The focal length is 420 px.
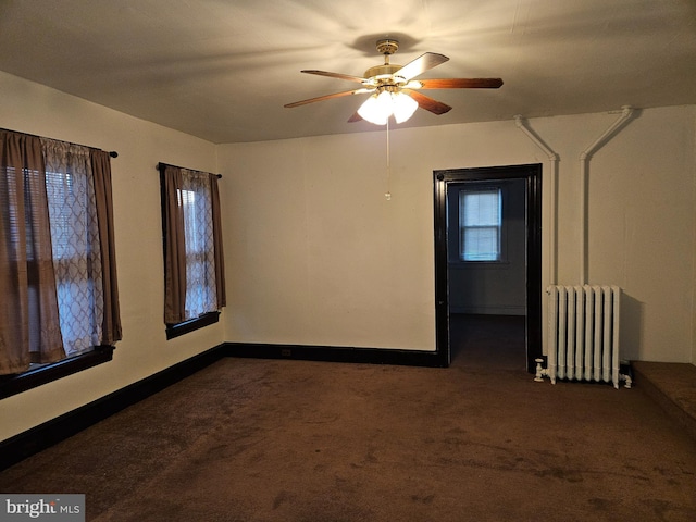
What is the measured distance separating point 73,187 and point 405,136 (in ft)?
9.85

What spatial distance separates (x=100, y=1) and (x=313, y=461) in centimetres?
268

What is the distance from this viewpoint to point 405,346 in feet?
14.9

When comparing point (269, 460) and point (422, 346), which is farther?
point (422, 346)

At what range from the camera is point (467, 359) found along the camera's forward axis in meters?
4.65

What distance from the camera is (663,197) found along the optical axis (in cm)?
380

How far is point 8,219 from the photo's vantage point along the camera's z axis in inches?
102

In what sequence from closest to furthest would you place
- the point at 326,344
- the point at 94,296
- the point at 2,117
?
the point at 2,117 < the point at 94,296 < the point at 326,344

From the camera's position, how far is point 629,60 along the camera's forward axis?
263cm

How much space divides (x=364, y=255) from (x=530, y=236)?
168 cm

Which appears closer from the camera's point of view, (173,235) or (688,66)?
(688,66)

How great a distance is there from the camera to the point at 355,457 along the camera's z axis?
2.69 m

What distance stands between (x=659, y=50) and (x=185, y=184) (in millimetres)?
3931

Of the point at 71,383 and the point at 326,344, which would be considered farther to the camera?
the point at 326,344

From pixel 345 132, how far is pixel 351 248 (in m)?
1.24

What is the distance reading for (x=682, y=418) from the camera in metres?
2.93

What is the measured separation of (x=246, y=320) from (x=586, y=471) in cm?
366

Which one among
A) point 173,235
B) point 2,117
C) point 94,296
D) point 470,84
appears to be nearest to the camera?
point 470,84

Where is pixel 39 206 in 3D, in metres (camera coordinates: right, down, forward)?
(-2.02, -0.36, 2.76)

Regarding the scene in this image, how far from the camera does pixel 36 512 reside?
2.24m

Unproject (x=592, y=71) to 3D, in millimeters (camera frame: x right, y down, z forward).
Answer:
(1628, -1265, 2807)

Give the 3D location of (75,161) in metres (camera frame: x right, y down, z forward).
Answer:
(-1.99, -0.73, 3.08)

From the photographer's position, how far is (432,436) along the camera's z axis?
2938mm
